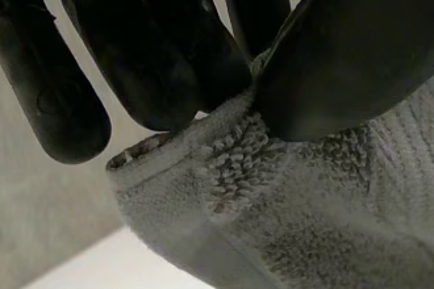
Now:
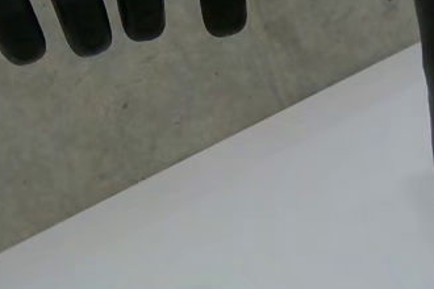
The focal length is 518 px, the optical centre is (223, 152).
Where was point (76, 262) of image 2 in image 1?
[124, 281]
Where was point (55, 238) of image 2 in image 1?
[99, 257]
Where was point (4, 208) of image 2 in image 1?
[48, 230]
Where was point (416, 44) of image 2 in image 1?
out of view
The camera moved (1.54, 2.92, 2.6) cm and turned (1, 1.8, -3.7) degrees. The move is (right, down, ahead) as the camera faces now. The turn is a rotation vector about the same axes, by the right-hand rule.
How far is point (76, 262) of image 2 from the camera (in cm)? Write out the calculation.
Same point in image 1: (124, 281)
Lens distortion: small
With the camera's turn undone = (124, 281) rotated by (-1, -1.8, 3.7) degrees = (98, 284)
Disparity in x = 98 − 76 = 22 px
Pixels from centre = 98 − 223 = -125 px
Depth = (focal length × move right − pixels from centre × move ahead) ÷ disparity = (518 × 1.54 − (-125) × 2.6) ÷ 22 = (797.72 − (-325)) ÷ 22 = 1122.72 ÷ 22 = 51.0 cm
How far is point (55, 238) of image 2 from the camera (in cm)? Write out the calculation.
Same point in image 1: (99, 257)
Lens distortion: small
With the camera's turn undone = (99, 257) rotated by (-1, -1.8, 3.7) degrees = (74, 258)
Disparity in y = 258 − 238 = 20 px
Pixels from centre = 258 − 152 = 106 px
Depth = (focal length × move down − pixels from centre × move ahead) ÷ disparity = (518 × 2.92 − 106 × 2.6) ÷ 20 = (1512.56 − 275.6) ÷ 20 = 1236.96 ÷ 20 = 61.8 cm
